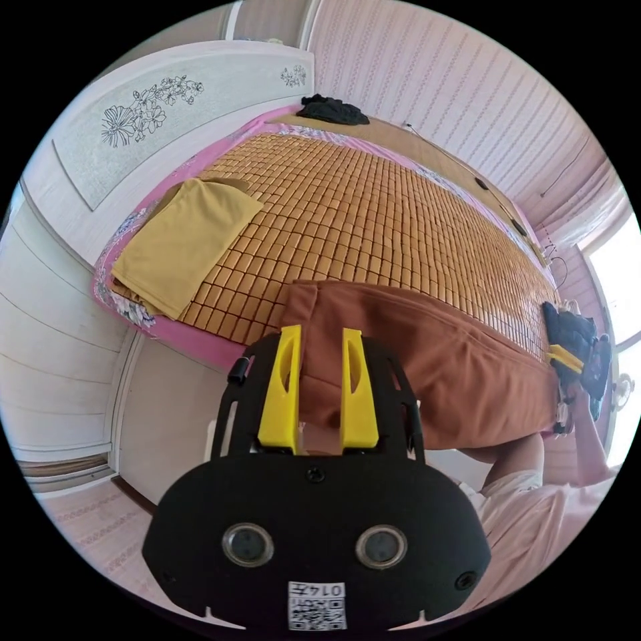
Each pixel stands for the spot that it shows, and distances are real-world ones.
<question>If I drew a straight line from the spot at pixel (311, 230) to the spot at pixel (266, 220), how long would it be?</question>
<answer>109mm</answer>
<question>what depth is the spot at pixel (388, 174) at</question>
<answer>551mm</answer>
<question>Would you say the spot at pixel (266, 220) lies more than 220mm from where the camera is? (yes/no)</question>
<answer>yes</answer>
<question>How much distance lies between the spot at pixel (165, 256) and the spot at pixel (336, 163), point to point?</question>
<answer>616mm</answer>
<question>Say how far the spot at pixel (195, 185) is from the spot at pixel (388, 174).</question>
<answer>658mm</answer>
